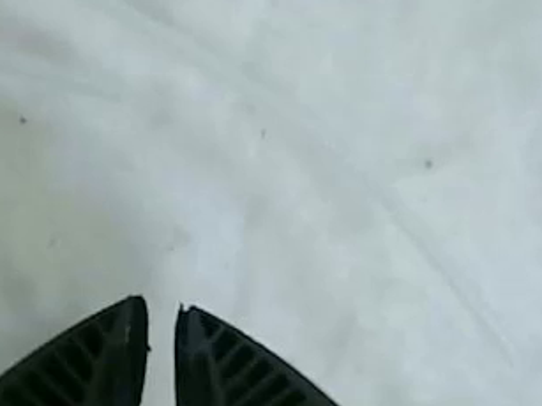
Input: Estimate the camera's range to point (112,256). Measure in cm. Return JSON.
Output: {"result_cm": 14.9}
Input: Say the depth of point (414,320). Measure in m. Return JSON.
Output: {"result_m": 0.167}
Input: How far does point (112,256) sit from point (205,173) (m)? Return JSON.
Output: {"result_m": 0.024}
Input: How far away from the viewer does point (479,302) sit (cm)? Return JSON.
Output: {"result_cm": 17.1}
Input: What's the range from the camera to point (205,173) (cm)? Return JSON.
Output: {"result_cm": 15.3}
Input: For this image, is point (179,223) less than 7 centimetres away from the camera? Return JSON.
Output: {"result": false}
